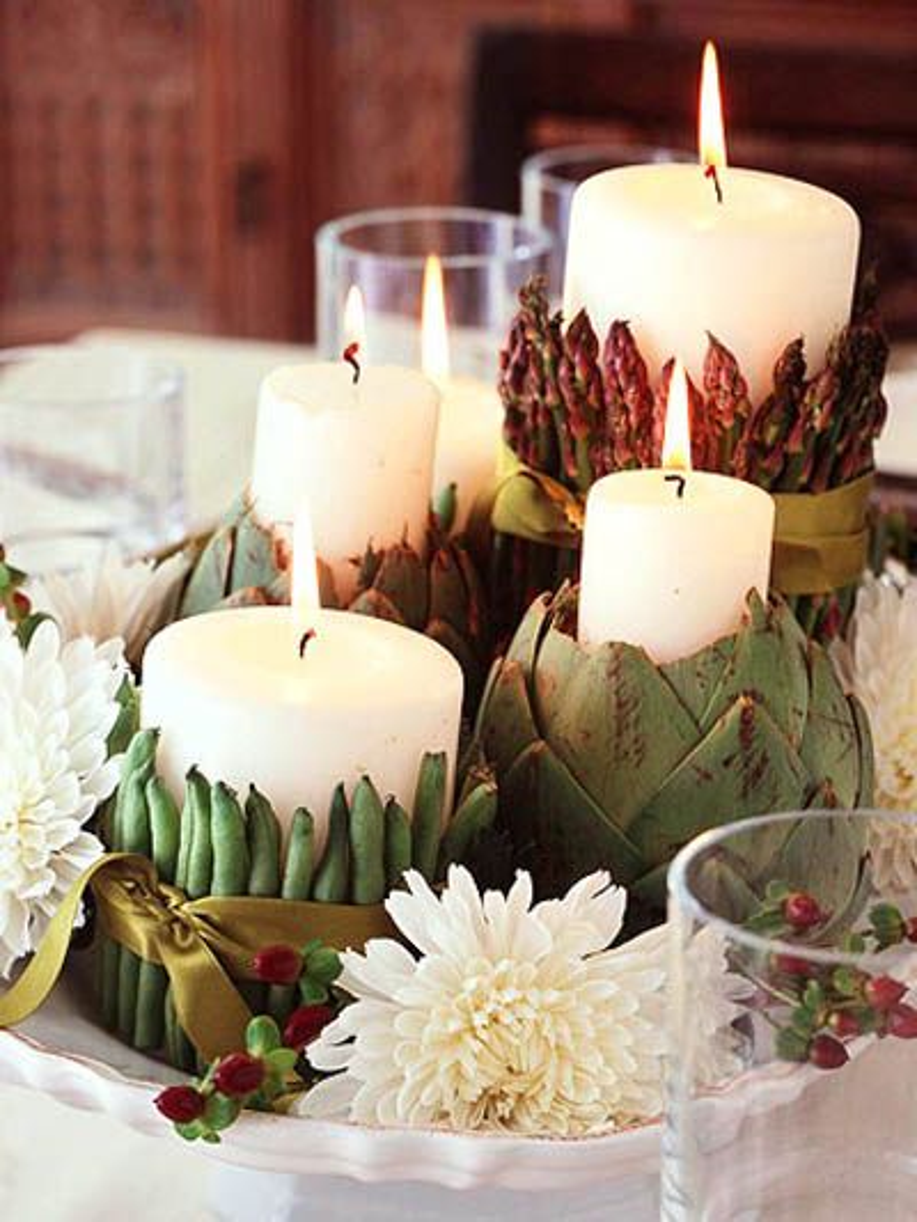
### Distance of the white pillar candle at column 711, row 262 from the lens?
~1002 mm.

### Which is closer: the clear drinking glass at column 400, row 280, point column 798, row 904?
Point column 798, row 904.

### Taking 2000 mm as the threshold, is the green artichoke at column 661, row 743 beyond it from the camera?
No.

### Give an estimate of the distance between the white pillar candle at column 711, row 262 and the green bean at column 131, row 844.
~211 mm.

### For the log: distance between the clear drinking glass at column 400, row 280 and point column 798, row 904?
~650 mm.

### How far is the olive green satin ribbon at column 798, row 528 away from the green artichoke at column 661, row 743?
~89 mm.

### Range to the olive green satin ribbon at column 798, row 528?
~1018 mm.

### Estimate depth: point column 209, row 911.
~938 mm.

